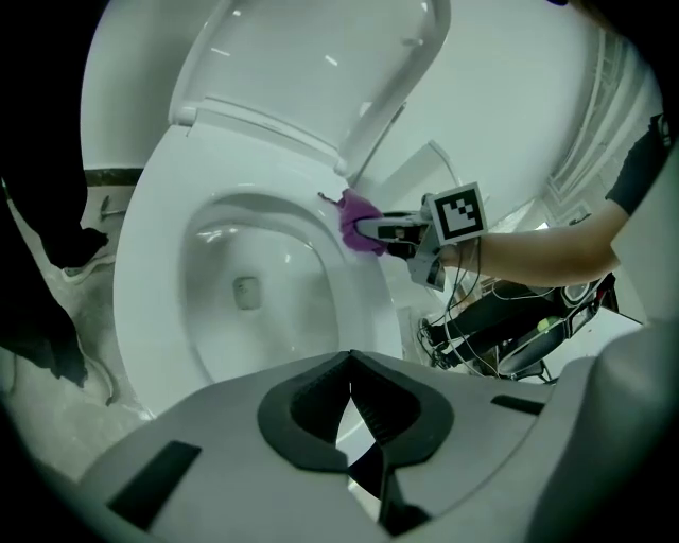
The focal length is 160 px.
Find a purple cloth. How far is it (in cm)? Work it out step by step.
Position in the image: (354, 208)
Edge pixels: (340, 229), (377, 209)
Size in pixels = sqrt((377 - 340)^2 + (229 - 209)^2) = 42 px
True size: about 6.6 cm
Distance from the camera = focal length * true size / size in pixels = 160 * 6.6 / 42 = 25.1 cm
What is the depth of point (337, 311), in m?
0.32
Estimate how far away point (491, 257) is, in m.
0.20
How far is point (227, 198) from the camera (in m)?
0.19
